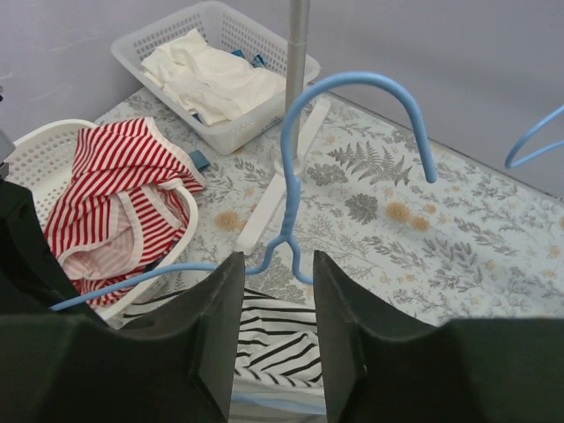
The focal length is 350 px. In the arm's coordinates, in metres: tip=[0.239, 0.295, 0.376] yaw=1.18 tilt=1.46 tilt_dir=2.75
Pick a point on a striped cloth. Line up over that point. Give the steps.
Striped cloth: pixel (278, 338)
Going straight down, the gripper lands at: (288, 382)
Offset right in the image ≈ -0.014 m
Offset up in the image ≈ 0.054 m
Image right, in the arm's axes = (cos(yaw), sin(yaw)) = (cos(1.18), sin(1.18)) = (0.381, 0.925)
Image up, in the arm's axes = (-sin(yaw), cos(yaw)) = (-0.925, 0.381)
Move = offset right × image right + offset up × image up = -0.014 × (0.381, 0.925) + 0.054 × (-0.925, 0.381) = (-0.055, 0.008) m
Target = tip + move = (0.239, 0.295) + (-0.055, 0.008) = (0.184, 0.303) m
Distance to move = √((-0.055)² + 0.008²) = 0.056 m
Lined up before the move (within 0.02 m)? 0.056 ≥ 0.02, so no
